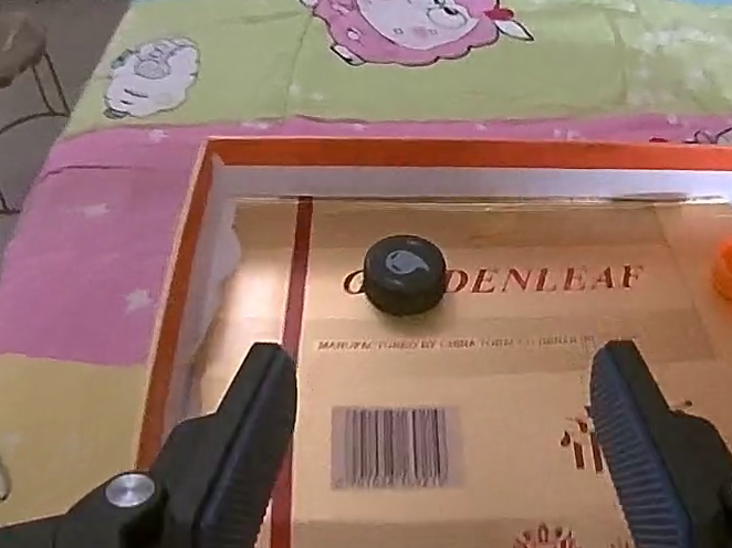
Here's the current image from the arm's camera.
To be centred horizontally in the shot, must the shallow orange-rimmed tray at x=533, y=153 move to the right or to the left?
Answer: Left.
Is the black round cap at x=408, y=274 under 0.016 meters across?
Answer: No.
Left or right: which way does the shallow orange-rimmed tray at x=533, y=153 travel to reach the black round cap at x=408, y=274 in this shot?
Answer: Left.
is the shallow orange-rimmed tray at x=533, y=153 down or up from the black round cap at x=408, y=274 in the frame
Answer: Up.
